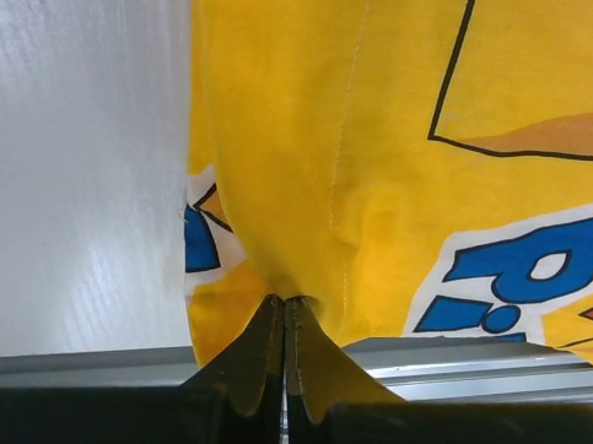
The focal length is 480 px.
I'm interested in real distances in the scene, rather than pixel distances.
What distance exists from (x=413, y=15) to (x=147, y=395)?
11.4 cm

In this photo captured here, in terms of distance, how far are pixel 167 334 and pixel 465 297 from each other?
0.126 metres

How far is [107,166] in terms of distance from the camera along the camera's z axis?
13.9cm

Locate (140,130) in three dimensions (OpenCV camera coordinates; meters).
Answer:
(-0.043, -0.025, 0.132)

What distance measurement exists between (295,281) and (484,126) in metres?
0.072

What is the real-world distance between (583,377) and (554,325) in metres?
0.090

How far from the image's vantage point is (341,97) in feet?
0.436

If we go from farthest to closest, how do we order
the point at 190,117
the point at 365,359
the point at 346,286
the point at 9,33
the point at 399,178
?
the point at 365,359, the point at 346,286, the point at 399,178, the point at 190,117, the point at 9,33

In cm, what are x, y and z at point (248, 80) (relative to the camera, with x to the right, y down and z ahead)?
(-1.2, -3.6, 12.2)

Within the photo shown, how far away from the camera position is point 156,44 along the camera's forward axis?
117mm

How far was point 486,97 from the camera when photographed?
13.7 centimetres

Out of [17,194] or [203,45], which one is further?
[17,194]

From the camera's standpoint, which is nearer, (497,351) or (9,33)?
(9,33)

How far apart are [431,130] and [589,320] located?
140 millimetres

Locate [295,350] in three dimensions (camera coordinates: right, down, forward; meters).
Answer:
(0.000, 0.026, 0.095)

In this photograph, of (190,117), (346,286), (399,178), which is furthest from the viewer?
(346,286)

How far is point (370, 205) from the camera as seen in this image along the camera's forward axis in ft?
0.517

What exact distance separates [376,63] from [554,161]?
0.072 m

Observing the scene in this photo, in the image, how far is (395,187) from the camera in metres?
0.155

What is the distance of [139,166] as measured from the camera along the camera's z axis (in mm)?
140

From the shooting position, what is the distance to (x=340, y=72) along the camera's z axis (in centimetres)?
12.8

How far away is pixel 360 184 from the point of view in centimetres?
15.2

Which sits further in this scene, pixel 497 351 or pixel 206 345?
pixel 497 351
